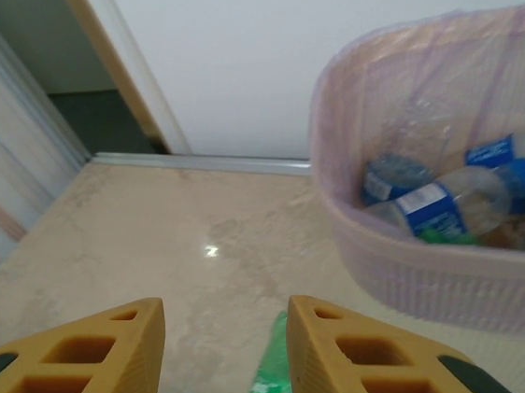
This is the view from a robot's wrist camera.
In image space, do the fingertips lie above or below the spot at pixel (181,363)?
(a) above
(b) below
a
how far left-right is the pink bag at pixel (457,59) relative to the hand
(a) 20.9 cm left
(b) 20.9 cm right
b
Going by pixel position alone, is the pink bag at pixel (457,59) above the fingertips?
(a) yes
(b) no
a
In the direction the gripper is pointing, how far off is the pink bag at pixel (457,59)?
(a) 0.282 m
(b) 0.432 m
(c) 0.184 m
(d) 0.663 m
a
